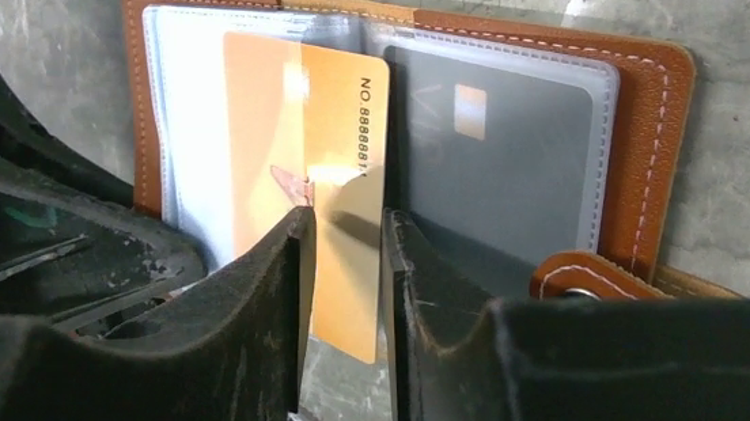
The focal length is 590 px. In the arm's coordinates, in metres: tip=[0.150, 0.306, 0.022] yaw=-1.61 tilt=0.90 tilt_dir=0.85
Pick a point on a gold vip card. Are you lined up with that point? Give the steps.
Gold vip card: at (307, 93)
Where the gripper would land, going straight down: (353, 224)
Error right in the image ~ -0.013 m
Error up in the image ~ 0.032 m
Image right, in the arm's axes = (cos(yaw), sin(yaw)) = (cos(-1.61), sin(-1.61)) = (-0.039, -0.999)
Image up, in the arm's axes = (-sin(yaw), cos(yaw)) = (0.999, -0.039)
Move = error right * image right + error up * image up = -0.013 * (-0.039, -0.999) + 0.032 * (0.999, -0.039) = (0.032, 0.012) m
New position = tip + move = (0.150, 0.306) + (0.032, 0.012) = (0.182, 0.318) m
Distance to move = sqrt(0.032**2 + 0.012**2) = 0.034 m
Lined up (within 0.02 m)? 0.034 >= 0.02, so no
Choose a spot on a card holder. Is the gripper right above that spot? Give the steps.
Card holder: at (651, 63)
Where the gripper would land, going straight down: (353, 224)
Error right in the image ~ 0.062 m
Error up in the image ~ 0.048 m
Image right, in the arm's axes = (cos(yaw), sin(yaw)) = (cos(-1.61), sin(-1.61)) = (-0.039, -0.999)
Image up, in the arm's axes = (-sin(yaw), cos(yaw)) = (0.999, -0.039)
Move = error right * image right + error up * image up = 0.062 * (-0.039, -0.999) + 0.048 * (0.999, -0.039) = (0.046, -0.064) m
New position = tip + move = (0.150, 0.306) + (0.046, -0.064) = (0.196, 0.242) m
Distance to move = sqrt(0.046**2 + (-0.064)**2) = 0.079 m
Lined up (within 0.02 m)? 0.079 >= 0.02, so no
